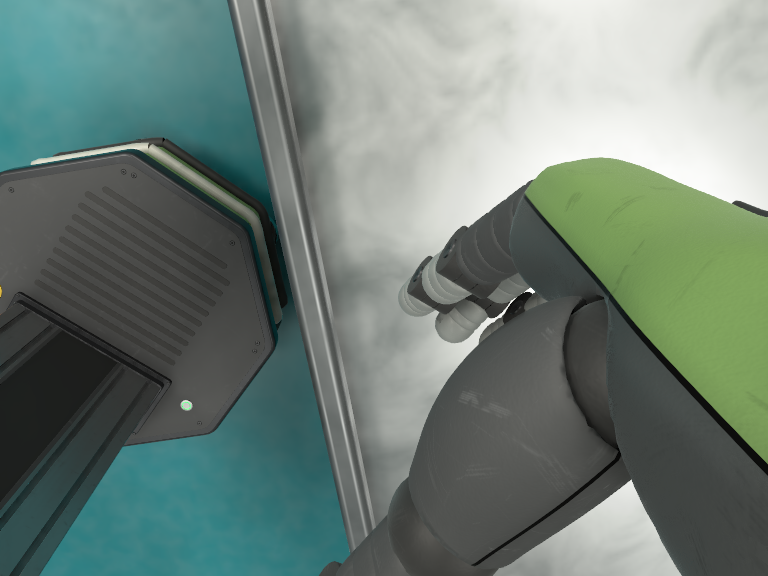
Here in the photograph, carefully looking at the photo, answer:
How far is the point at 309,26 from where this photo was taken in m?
0.313

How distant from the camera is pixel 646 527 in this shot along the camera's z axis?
0.424 m

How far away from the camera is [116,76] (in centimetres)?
113.2

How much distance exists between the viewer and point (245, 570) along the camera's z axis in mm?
1531

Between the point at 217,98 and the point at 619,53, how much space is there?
3.143ft

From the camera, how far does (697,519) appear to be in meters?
0.064

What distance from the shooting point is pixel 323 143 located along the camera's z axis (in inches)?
13.12

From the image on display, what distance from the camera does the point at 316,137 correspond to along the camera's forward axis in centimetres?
33.2

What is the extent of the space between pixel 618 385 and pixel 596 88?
0.939 feet

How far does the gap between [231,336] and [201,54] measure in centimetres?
51.0

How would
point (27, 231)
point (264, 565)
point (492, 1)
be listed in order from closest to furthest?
point (492, 1)
point (27, 231)
point (264, 565)

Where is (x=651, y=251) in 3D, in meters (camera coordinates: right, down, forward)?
(0.035, -0.005, 0.083)

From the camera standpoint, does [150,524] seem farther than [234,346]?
Yes

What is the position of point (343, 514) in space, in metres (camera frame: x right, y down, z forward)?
(-0.025, 0.141, 0.389)

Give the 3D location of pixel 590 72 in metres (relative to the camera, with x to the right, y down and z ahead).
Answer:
(0.106, -0.111, 0.322)

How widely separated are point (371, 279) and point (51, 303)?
0.845 metres

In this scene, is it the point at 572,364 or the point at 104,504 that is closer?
the point at 572,364

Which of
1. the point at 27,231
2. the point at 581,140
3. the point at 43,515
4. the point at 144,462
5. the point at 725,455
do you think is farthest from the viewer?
the point at 144,462

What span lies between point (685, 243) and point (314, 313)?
0.273 metres

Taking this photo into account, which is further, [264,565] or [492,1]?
[264,565]

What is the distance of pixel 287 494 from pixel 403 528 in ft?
4.699

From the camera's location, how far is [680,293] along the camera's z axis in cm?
7.3

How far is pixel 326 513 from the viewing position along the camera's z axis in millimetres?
1474
